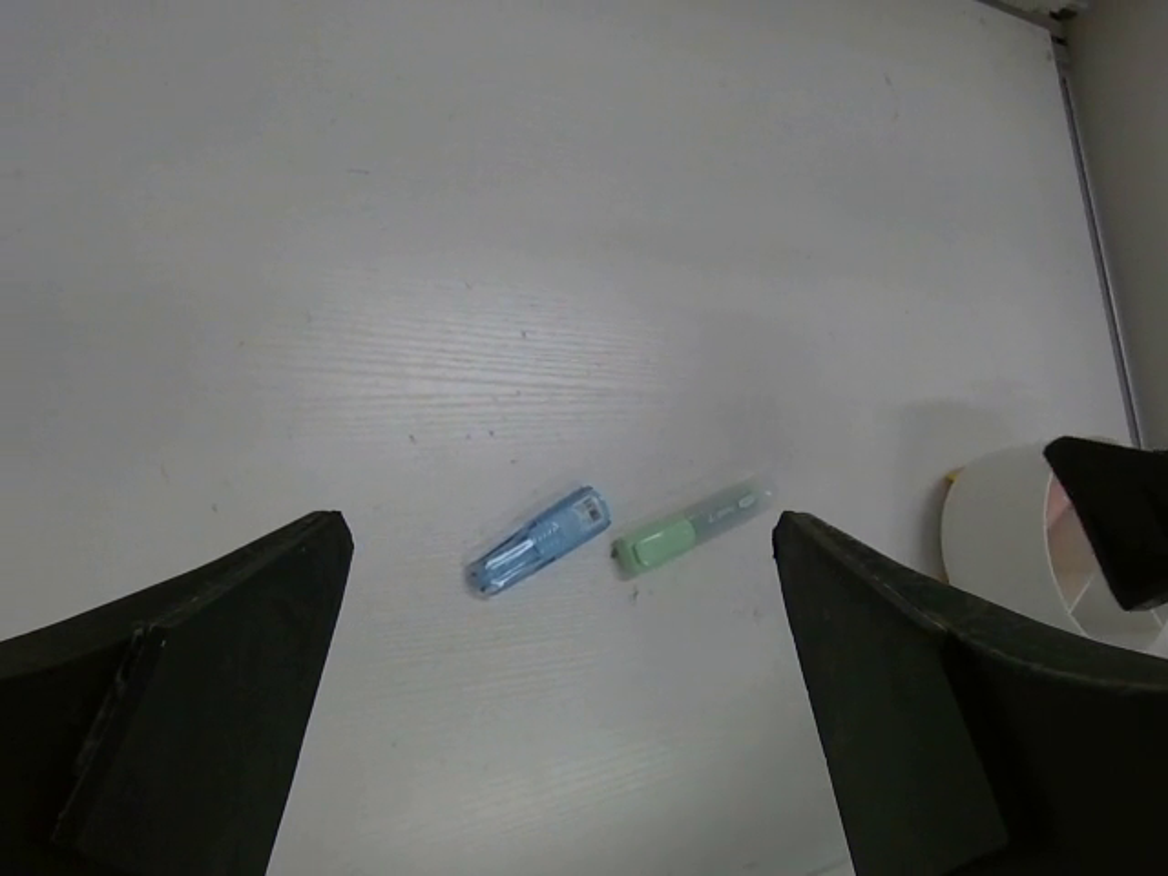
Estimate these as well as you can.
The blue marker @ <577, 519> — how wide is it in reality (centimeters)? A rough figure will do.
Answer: 2
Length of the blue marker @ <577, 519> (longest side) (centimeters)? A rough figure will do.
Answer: 8
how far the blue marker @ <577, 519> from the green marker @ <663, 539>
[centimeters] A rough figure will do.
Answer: 5
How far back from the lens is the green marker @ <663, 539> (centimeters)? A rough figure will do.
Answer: 41
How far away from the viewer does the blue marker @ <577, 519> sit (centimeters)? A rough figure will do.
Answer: 39
